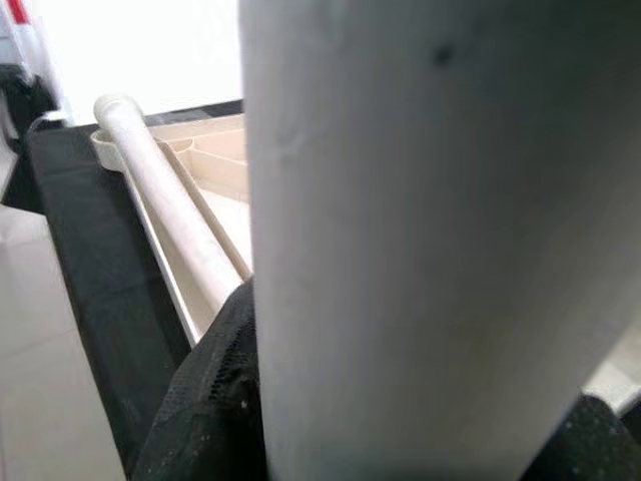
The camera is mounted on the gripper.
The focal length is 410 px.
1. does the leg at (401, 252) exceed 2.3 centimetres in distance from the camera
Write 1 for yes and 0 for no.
1
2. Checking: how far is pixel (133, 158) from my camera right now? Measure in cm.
Its depth is about 40.9 centimetres.
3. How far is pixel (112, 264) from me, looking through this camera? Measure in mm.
383 millimetres or so.
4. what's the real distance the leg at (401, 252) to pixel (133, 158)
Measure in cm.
roughly 42.1 centimetres
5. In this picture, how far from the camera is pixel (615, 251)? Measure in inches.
I'd say 1.8 inches.
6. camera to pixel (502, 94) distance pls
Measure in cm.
About 3.8 centimetres from the camera.
